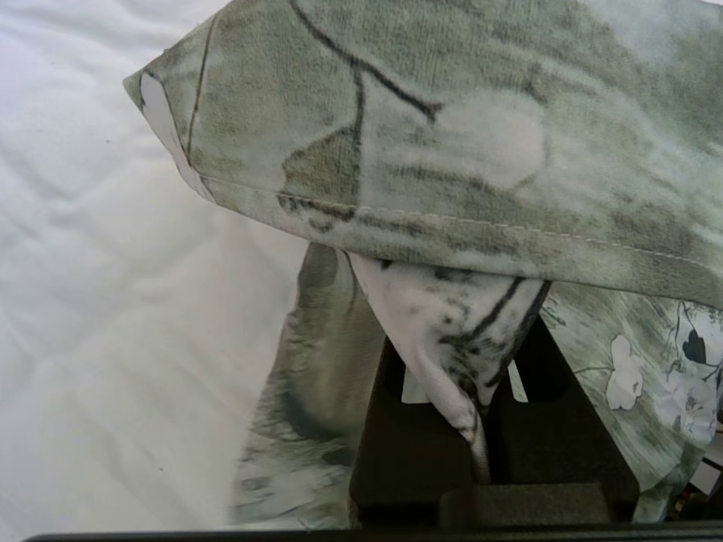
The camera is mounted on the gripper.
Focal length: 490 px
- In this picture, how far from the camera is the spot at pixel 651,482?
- 28.9 centimeters.
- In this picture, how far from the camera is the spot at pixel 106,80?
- 31.5 centimeters.
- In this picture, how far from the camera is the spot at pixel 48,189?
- 31.3 centimeters.
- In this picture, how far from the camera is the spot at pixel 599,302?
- 32.5 centimeters.
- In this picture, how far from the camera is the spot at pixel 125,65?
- 31.3 centimeters.
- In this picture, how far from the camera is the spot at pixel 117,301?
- 30.5 centimeters.
